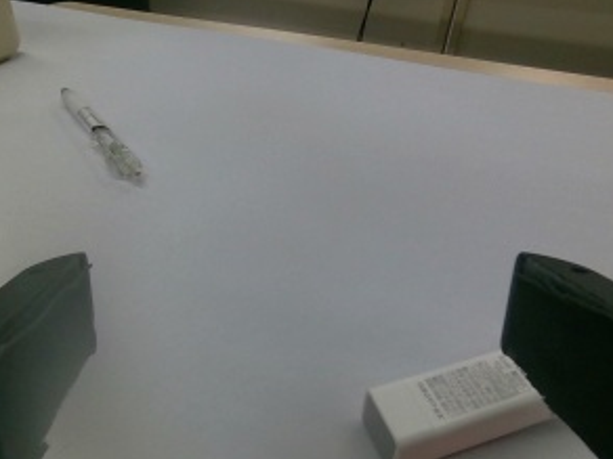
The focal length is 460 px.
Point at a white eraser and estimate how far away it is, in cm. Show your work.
Position in the image: (448, 409)
Edges: (439, 369), (468, 447)
Apparent size = sqrt((468 - 439)^2 + (447 - 369)^2) = 83 px
Real size: about 2.3 cm
Distance from the camera = focal length * real size / apparent size = 460 * 2.3 / 83 = 12.7 cm
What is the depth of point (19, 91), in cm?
35.9
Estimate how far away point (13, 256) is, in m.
0.21
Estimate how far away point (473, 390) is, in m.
0.13
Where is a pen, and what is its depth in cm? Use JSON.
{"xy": [114, 149], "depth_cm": 28.1}
